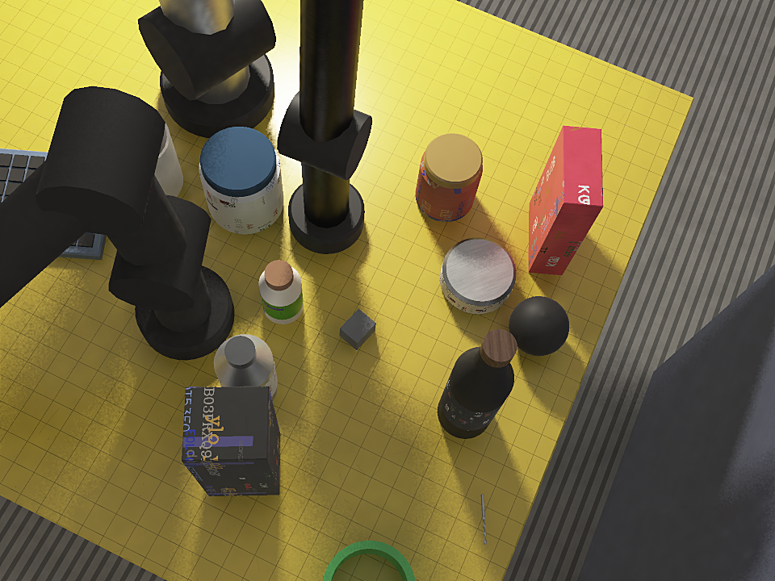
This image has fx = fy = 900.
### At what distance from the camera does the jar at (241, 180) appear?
0.969 metres

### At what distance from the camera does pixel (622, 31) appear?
2.311 metres

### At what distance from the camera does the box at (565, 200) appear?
0.900 metres

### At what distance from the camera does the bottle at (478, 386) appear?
0.834 metres

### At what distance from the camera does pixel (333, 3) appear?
0.702 metres

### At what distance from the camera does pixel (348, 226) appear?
1.033 metres

